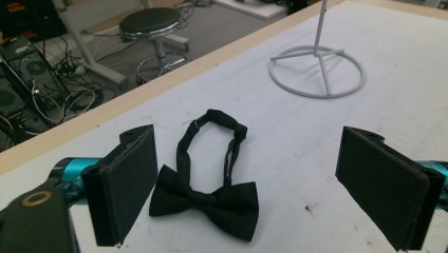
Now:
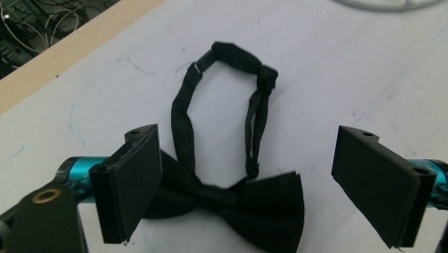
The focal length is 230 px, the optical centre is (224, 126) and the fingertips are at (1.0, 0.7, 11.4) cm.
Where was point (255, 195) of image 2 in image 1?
[227, 195]
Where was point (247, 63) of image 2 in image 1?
[228, 122]
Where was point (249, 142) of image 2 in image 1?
[226, 168]
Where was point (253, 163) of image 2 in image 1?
[227, 179]
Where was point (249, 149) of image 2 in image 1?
[226, 172]
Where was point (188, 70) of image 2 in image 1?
[190, 124]
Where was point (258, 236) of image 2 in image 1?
[228, 224]
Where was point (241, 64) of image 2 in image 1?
[225, 123]
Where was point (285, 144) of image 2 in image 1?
[250, 171]
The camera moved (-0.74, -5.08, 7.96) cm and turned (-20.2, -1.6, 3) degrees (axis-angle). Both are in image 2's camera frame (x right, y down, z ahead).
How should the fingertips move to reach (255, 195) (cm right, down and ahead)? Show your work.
Match in image 1: (227, 195)
Lens distortion: small
Corrected for the turn = (227, 195) rotated by (20.2, 1.6, -3) degrees = (235, 112)
Parallax in y = 112 − 195 = -83 px
Pixels from centre = 112 − 126 = -14 px
Depth = (focal length × move down − pixels from centre × move ahead) ÷ parallax = (230 × (-5.08) − (-14) × 7.96) ÷ (-83) = (-1168.4 − (-111.44)) ÷ (-83) = -1056.96 ÷ (-83) = 12.7 cm
Right of the camera = (x − centre x) × depth ÷ focal length = (255 − 224) × 12.7 ÷ 230 = 1.7 cm
Down from the camera = (y − centre y) × depth ÷ focal length = (195 − 126) × 12.7 ÷ 230 = 3.8 cm
Offset = (right, down, depth) − fingertips = (1.7, 3.8, 12.7) − (1.0, 0.7, 11.4) = (0.7, 3.1, 1.3) cm
Between the fingers? no
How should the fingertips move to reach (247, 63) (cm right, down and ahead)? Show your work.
Match in image 1: (228, 122)
Lens distortion: small
Corrected for the turn = (228, 122) rotated by (20.2, 1.6, -3) degrees = (233, 36)
Parallax in y = 36 − 63 = -27 px
Pixels from centre = 36 − 126 = -90 px
Depth = (focal length × move down − pixels from centre × move ahead) ÷ parallax = (230 × (-5.08) − (-90) × 7.96) ÷ (-27) = (-1168.4 − (-716.4)) ÷ (-27) = -452 ÷ (-27) = 16.7 cm
Right of the camera = (x − centre x) × depth ÷ focal length = (247 − 224) × 16.7 ÷ 230 = 1.7 cm
Down from the camera = (y − centre y) × depth ÷ focal length = (63 − 126) × 16.7 ÷ 230 = -4.6 cm
Offset = (right, down, depth) − fingertips = (1.7, -4.6, 16.7) − (1.0, 0.7, 11.4) = (0.7, -5.3, 5.3) cm
Between the fingers? no
